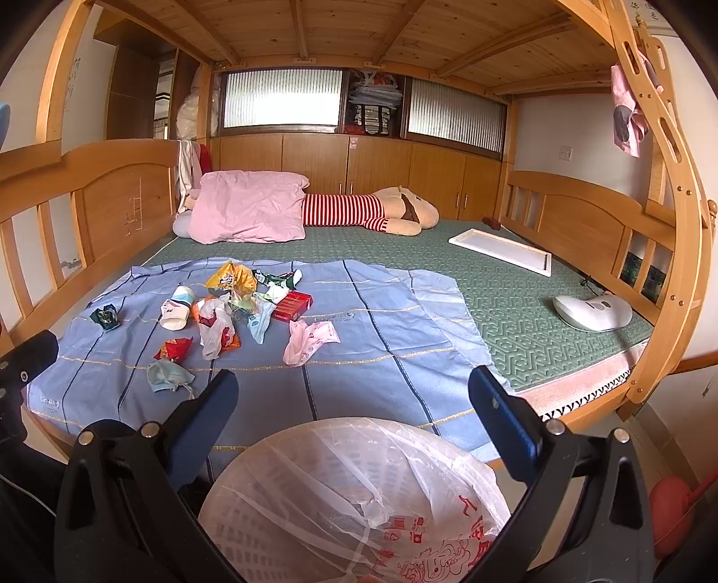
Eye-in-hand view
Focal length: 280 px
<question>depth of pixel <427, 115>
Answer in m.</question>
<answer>Around 1.441 meters.</answer>
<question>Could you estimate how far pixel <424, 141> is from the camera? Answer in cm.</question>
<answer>It's about 151.5 centimeters away.</answer>
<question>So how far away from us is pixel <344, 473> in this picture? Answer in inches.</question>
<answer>Roughly 11.2 inches.</answer>
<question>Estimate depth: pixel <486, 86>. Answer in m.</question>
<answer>It's roughly 1.266 meters from the lens.</answer>
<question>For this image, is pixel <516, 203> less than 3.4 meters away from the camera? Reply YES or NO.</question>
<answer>YES</answer>
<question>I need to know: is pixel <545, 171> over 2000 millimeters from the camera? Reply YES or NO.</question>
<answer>NO</answer>
